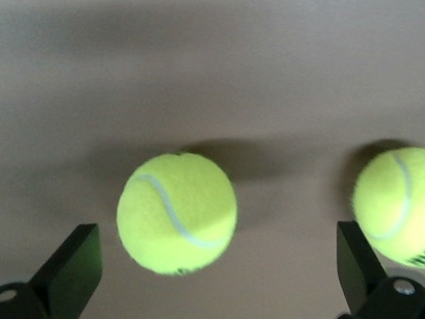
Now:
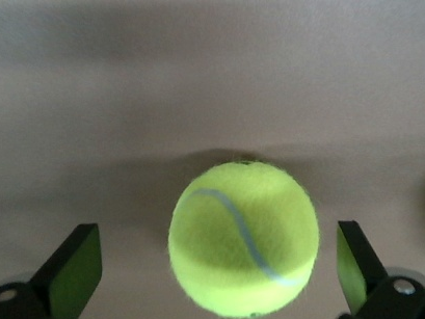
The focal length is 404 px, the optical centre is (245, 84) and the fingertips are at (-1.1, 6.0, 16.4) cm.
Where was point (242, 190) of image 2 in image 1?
[169, 175]
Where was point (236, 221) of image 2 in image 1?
[163, 200]
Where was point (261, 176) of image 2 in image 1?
[186, 163]
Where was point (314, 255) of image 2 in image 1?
[232, 225]
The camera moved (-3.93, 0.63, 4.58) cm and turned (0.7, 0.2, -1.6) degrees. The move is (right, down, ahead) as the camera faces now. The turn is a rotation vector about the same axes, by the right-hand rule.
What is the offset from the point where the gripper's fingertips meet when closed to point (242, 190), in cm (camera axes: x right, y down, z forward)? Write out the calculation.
Match in image 1: (169, 175)
Lens distortion: small
With the camera's turn undone = (169, 175) rotated by (-0.7, -0.2, 1.6) degrees = (165, 178)
Disparity in x = 165 - 242 = -77 px
Pixels from centre = 165 - 245 = -80 px
Depth = (focal length × move right - pixels from centre × move ahead) / disparity = (404 × (-3.93) - (-80) × 4.58) / (-77) = (-1587.72 - (-366.4)) / (-77) = -1221.32 / (-77) = 15.9 cm
Right of the camera = (x - centre x) × depth / focal length = (242 - 245) × 15.9 / 404 = -0.1 cm
Down from the camera = (y - centre y) × depth / focal length = (190 - 84) × 15.9 / 404 = 4.2 cm
Offset = (right, down, depth) - fingertips = (-0.1, 4.2, 15.9) - (-1.1, 6.0, 16.4) = (1.0, -1.8, -0.5) cm
Would the fingertips close on that exact spot? no
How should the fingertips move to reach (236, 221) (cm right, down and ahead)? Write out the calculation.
Match in image 1: (163, 200)
Lens distortion: small
With the camera's turn undone = (163, 200) rotated by (-0.7, -0.2, 1.6) degrees = (158, 203)
Disparity in x = 158 - 236 = -78 px
Pixels from centre = 158 - 245 = -87 px
Depth = (focal length × move right - pixels from centre × move ahead) / disparity = (404 × (-3.93) - (-87) × 4.58) / (-78) = (-1587.72 - (-398.46)) / (-78) = -1189.26 / (-78) = 15.2 cm
Right of the camera = (x - centre x) × depth / focal length = (236 - 245) × 15.2 / 404 = -0.3 cm
Down from the camera = (y - centre y) × depth / focal length = (221 - 84) × 15.2 / 404 = 5.2 cm
Offset = (right, down, depth) - fingertips = (-0.3, 5.2, 15.2) - (-1.1, 6.0, 16.4) = (0.8, -0.8, -1.2) cm
Would the fingertips close on that exact spot? yes
